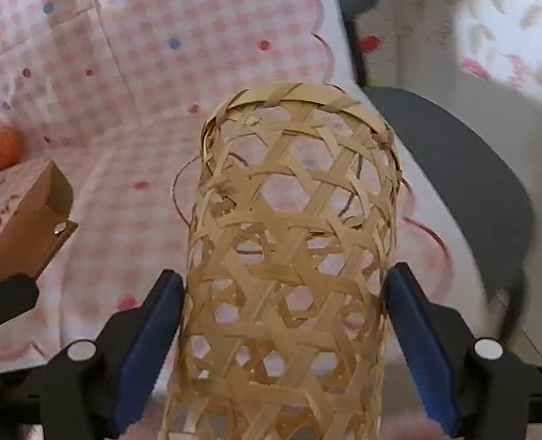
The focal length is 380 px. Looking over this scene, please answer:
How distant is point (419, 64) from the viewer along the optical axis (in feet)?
2.311

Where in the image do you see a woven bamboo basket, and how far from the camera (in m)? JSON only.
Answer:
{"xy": [284, 297], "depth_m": 0.097}

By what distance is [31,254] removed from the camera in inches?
6.23

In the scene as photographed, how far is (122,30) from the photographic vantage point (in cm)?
42.2

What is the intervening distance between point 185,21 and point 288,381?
0.458 metres

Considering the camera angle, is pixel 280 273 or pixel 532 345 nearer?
pixel 280 273

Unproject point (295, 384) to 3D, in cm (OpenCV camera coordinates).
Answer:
(0.6, 4.1, 9.0)

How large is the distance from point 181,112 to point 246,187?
0.423 meters

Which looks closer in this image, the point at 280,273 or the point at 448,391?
the point at 448,391

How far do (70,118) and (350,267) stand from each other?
0.508 m

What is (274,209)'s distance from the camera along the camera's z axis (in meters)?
0.114

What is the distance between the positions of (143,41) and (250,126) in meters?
0.396

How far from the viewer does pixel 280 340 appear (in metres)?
0.092

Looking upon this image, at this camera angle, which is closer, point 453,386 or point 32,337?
point 453,386

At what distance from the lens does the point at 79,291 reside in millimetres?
261

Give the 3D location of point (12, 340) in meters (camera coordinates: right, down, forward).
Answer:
(-0.204, 0.101, 0.244)

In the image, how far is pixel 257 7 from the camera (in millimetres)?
426

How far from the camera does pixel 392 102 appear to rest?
0.406 metres
